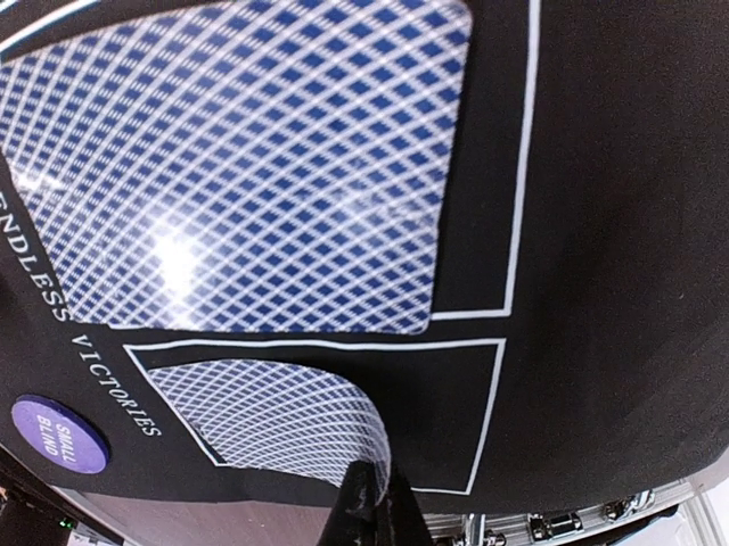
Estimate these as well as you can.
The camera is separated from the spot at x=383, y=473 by 82 mm.
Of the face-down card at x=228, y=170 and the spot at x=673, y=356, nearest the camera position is the face-down card at x=228, y=170.
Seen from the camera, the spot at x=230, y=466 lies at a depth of 123 mm.
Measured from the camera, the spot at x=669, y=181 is 61 mm away.
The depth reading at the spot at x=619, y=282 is 75 mm.
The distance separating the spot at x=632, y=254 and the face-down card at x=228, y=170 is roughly 83 mm.
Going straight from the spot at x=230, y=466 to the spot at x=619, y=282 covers 136 mm.
